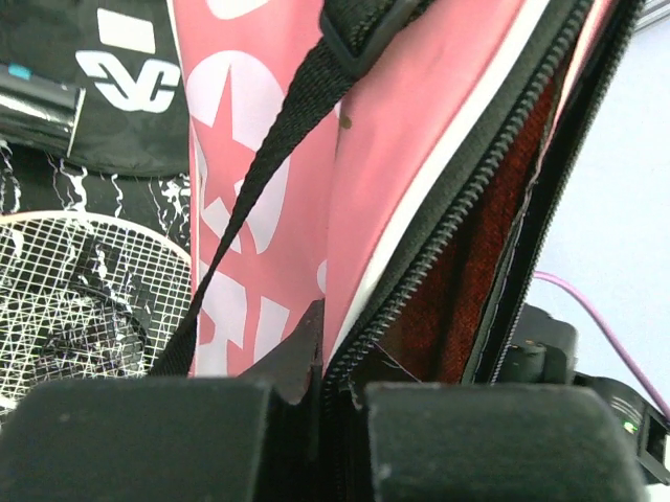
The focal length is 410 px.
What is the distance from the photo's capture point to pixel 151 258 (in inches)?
17.91

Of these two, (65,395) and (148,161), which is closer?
(65,395)

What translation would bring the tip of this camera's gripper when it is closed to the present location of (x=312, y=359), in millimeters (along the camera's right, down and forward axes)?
(-3, 3, -61)

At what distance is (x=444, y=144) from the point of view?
7.2 cm

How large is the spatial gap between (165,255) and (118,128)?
6.01 inches

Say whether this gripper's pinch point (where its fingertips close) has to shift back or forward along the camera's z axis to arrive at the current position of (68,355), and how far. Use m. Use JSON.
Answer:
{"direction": "forward", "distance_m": 0.234}

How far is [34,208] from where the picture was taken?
1.289 feet

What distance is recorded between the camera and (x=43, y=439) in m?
0.031

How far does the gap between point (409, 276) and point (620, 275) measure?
818mm

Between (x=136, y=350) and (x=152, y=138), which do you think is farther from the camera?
(x=152, y=138)

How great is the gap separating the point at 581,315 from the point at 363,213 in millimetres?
839

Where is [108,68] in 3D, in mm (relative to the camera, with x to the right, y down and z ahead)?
(-260, -213, 461)

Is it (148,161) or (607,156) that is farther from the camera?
(607,156)

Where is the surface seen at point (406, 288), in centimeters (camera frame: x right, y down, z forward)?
(1.3, 0.6, 7.8)

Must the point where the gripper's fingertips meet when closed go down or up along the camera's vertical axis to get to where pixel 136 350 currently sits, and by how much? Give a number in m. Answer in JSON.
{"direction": "down", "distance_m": 0.081}

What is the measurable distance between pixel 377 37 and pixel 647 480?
1.325 feet

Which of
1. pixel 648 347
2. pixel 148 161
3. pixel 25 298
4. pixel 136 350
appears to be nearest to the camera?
pixel 25 298

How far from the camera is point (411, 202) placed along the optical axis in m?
0.075

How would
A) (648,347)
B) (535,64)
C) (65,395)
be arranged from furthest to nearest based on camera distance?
1. (648,347)
2. (535,64)
3. (65,395)

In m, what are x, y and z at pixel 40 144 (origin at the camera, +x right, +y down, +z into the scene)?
(-0.280, -0.104, 0.381)

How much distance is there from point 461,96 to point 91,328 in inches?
17.18

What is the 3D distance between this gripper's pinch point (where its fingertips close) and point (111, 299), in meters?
0.358

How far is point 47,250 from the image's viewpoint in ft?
1.290

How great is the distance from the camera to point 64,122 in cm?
36.6

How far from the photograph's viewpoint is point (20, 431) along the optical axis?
1.23 inches

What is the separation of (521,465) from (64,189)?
489 mm

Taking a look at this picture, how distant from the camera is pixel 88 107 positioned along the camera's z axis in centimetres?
43.9
